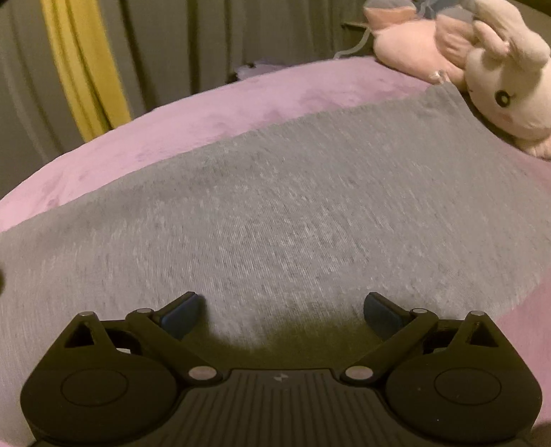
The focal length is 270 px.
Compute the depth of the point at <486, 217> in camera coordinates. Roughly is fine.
~6 inches
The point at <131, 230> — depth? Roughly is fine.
~7 inches
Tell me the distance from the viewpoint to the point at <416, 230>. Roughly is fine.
~6 inches
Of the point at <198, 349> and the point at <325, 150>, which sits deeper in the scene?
The point at <325, 150>
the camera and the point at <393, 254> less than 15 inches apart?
Yes
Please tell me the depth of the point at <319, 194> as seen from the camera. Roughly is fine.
~7 inches
